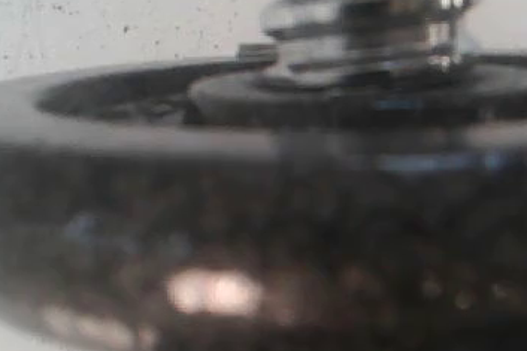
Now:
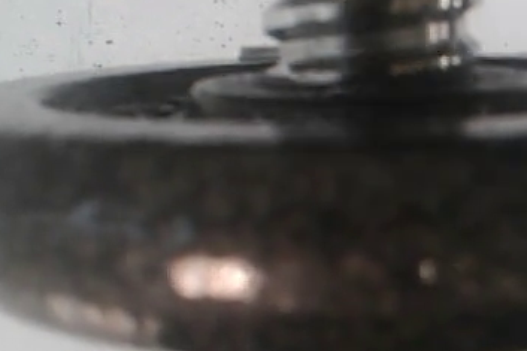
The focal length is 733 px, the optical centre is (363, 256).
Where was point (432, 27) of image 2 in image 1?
moved
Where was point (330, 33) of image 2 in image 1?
moved
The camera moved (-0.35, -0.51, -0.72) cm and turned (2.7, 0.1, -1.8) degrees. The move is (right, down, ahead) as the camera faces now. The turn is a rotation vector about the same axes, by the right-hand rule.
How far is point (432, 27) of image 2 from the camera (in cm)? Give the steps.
Match in image 1: it moved, so can't triangulate
Estimated depth ≈ 8.1 cm
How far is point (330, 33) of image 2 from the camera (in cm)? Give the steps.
Match in image 1: it moved, so can't triangulate
Estimated depth ≈ 8.1 cm
